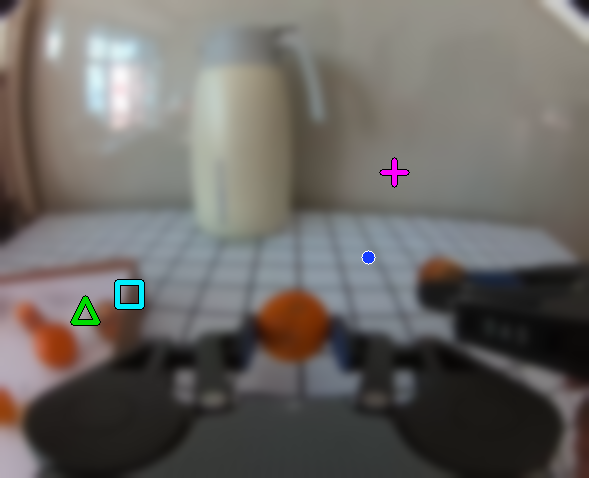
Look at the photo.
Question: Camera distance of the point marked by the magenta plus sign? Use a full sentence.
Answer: The depth of the point marked by the magenta plus sign is 0.434 m.

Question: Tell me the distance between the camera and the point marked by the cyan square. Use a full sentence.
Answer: The camera sees the point marked by the cyan square at a depth of 0.182 m.

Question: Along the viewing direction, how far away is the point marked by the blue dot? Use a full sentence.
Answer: The estimated depth of the point marked by the blue dot from the camera is 0.322 m.

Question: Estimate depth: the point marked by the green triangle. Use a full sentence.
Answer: The z-distance from the camera to the point marked by the green triangle is 0.204 m.

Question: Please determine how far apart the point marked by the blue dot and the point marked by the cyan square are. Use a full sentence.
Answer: A straight line from the point marked by the blue dot to the point marked by the cyan square would be 0.258 m long.

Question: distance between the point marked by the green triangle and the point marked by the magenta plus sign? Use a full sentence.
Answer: A string stretched from the point marked by the green triangle to the point marked by the magenta plus sign would measure 0.475 m.

